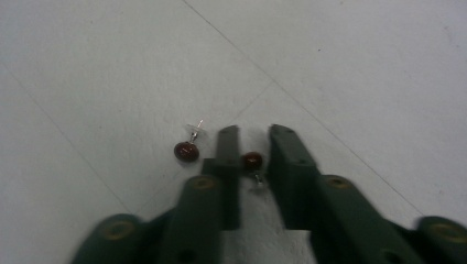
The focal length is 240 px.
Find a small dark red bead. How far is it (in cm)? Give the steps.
Location: (185, 150)
Edge pixels: (174, 152), (198, 152)
Size in pixels = 198 − 174 = 24 px
Real size ≈ 1.1 cm
Depth = focal length × real size / size in pixels = 240 × 1.1 / 24 = 11.0 cm
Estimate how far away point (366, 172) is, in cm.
11.2
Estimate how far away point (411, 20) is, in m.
0.13
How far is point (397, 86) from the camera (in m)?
0.12
